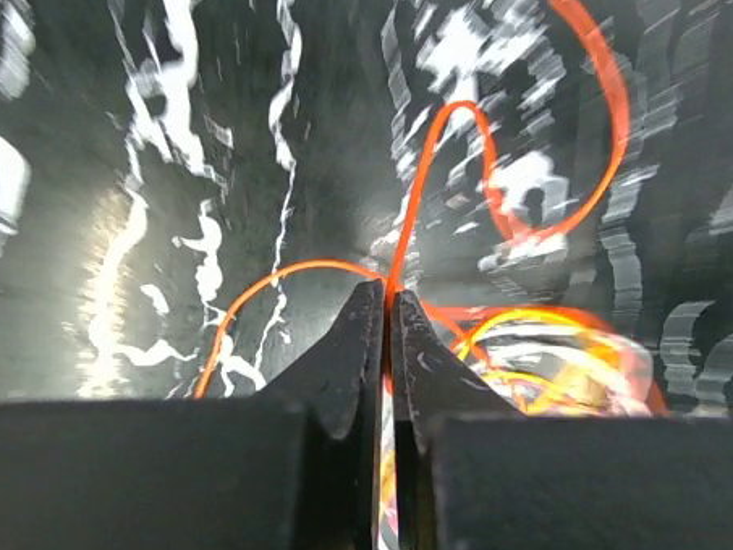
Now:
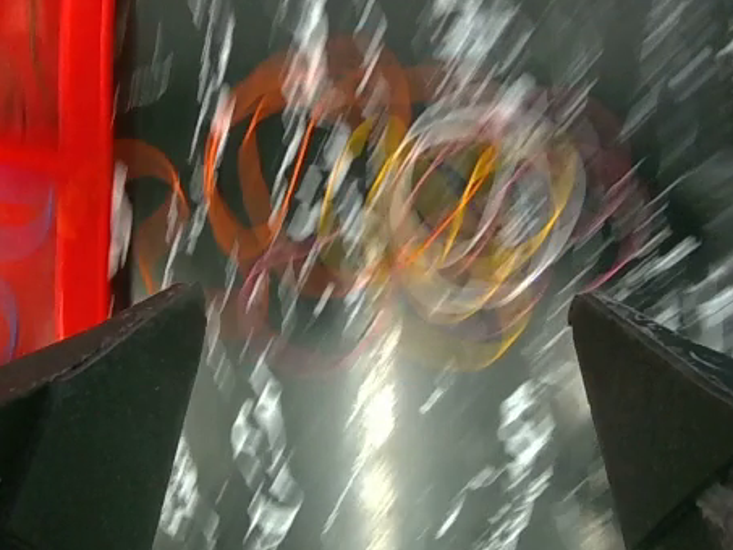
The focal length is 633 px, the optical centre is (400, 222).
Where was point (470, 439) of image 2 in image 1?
out of view
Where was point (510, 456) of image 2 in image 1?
out of view
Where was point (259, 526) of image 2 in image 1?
out of view
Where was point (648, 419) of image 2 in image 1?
on the gripper
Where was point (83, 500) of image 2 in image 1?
on the gripper
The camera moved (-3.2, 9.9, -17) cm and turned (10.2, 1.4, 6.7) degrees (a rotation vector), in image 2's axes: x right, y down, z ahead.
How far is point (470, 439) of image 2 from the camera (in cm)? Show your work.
Match in image 1: out of view, so can't triangulate
Depth by eye ≈ 38.6 cm
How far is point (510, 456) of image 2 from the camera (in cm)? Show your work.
Match in image 1: out of view, so can't triangulate
Depth by eye ≈ 39.0 cm
